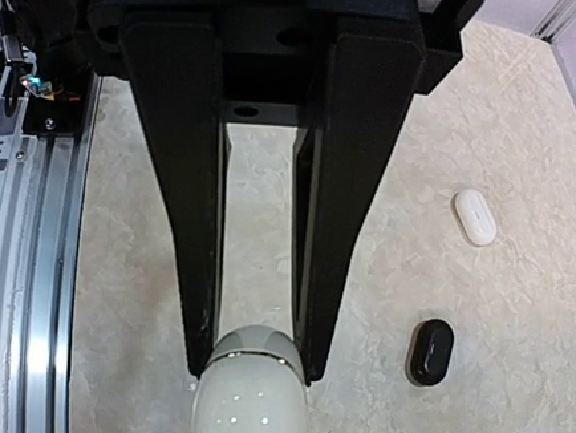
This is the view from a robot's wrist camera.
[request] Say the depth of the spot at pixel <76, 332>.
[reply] 14.6in
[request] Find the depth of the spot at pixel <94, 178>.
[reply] 16.7in
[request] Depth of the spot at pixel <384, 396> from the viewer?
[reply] 16.1in
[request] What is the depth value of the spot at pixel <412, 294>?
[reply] 17.8in
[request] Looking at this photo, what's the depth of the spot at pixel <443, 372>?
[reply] 16.2in
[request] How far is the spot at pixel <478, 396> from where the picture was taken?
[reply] 16.8in
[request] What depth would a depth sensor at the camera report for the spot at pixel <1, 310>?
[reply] 14.1in
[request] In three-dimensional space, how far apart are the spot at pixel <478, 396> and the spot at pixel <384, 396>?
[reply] 4.4in
